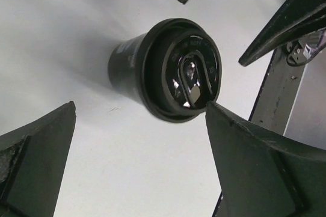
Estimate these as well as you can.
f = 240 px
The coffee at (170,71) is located 47 millimeters from the end effector's fingertips.
